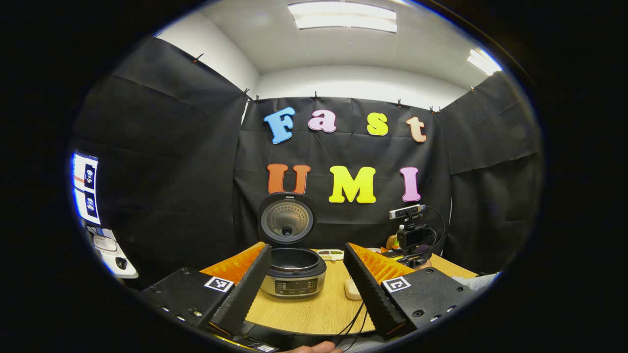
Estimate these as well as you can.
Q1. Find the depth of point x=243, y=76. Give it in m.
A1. 1.525 m

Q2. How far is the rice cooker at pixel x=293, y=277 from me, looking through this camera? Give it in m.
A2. 0.343 m

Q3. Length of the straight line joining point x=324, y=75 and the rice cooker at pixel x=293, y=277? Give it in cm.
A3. 222.1 cm

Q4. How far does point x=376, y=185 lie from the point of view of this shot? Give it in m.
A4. 1.037 m

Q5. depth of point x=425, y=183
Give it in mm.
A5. 939 mm

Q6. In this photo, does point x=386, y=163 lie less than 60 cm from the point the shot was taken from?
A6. No

